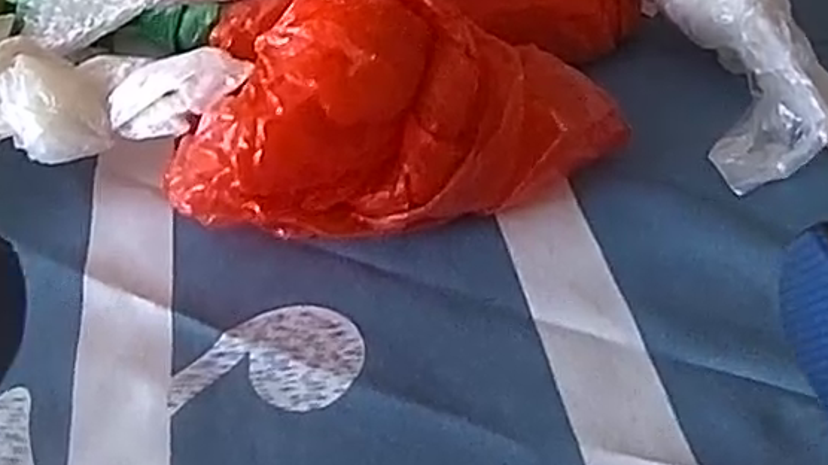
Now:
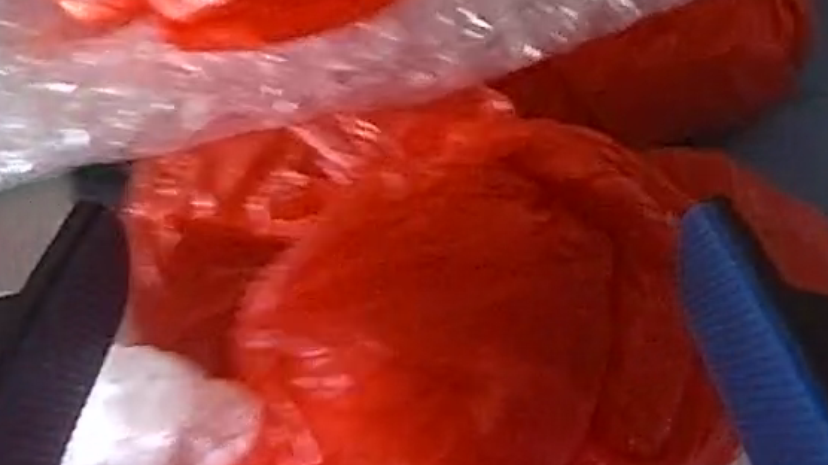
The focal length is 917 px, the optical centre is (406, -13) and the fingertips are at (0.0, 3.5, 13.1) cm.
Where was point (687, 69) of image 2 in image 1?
[534, 11]
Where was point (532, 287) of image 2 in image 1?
[382, 28]
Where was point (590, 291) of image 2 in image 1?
[413, 40]
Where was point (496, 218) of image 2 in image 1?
out of view
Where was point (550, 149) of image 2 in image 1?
out of view
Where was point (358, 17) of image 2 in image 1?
out of view
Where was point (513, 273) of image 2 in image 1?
[373, 21]
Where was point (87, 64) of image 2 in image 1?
out of view
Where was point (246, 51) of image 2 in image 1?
out of view
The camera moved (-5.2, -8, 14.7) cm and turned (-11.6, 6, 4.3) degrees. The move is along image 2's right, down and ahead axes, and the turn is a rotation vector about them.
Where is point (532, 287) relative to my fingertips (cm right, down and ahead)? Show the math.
Match in image 1: (382, 28)
Lens distortion: small
With the camera's turn undone = (382, 28) rotated by (11.6, -6, -4.3) degrees = (280, -154)
Shift in y = -154 - 287 = -441 px
Pixels from centre = -154 - (-13) = -141 px
Depth = (focal length * move down - pixels from centre * move ahead) / shift = (917 * (-8) - (-141) * 14.7) / (-441) = (-7336 - (-2072.7)) / (-441) = -5263.3 / (-441) = 11.9 cm
Right of the camera: about 1.7 cm
Down from the camera: about 4.1 cm
From the fingertips = (right, down, depth) - fingertips = (1.7, 4.1, 11.9) - (0.0, 3.5, 13.1) = (1.7, 0.6, -1.2) cm
If I closed now, would that point be between the fingertips? yes
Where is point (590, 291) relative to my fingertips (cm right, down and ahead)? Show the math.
Match in image 1: (413, 40)
Lens distortion: large, but it mostly cancels out here
With the camera's turn undone = (413, 40) rotated by (11.6, -6, -4.3) degrees = (313, -144)
Shift in y = -144 - 291 = -435 px
Pixels from centre = -144 - (-13) = -131 px
Depth = (focal length * move down - pixels from centre * move ahead) / shift = (917 * (-8) - (-131) * 14.7) / (-435) = (-7336 - (-1925.7)) / (-435) = -5410.3 / (-435) = 12.4 cm
Right of the camera: about 2.6 cm
Down from the camera: about 4.3 cm
From the fingertips = (right, down, depth) - fingertips = (2.6, 4.3, 12.4) - (0.0, 3.5, 13.1) = (2.6, 0.8, -0.7) cm
If I closed now, would that point be between the fingertips? maybe
